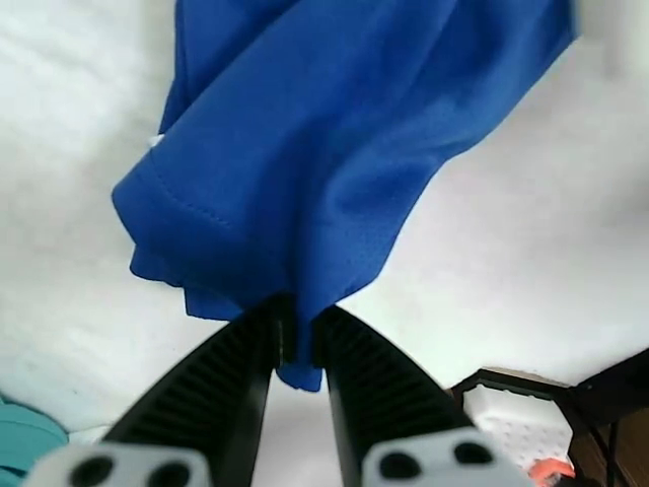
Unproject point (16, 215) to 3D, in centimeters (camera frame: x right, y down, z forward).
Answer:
(-10.8, -1.0, 16.2)

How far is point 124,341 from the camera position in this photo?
19.6cm

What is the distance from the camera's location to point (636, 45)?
147 mm

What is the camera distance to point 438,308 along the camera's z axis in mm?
199

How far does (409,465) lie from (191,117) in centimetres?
10.4

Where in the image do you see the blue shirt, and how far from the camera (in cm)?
(335, 152), 13.7 cm

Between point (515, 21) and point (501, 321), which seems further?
point (501, 321)

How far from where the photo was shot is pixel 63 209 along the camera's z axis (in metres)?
0.162

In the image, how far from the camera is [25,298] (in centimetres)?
18.1

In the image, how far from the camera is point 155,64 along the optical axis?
0.139 m

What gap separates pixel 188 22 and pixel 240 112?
26 millimetres

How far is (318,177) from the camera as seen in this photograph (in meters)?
0.139

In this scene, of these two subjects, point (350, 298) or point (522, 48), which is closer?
point (522, 48)

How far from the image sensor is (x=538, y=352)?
219 millimetres

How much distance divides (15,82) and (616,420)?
0.314 metres

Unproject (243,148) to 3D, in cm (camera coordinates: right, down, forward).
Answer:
(-2.4, -2.8, 13.7)

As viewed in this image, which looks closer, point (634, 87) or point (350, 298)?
point (634, 87)

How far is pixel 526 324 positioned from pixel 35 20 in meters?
0.215
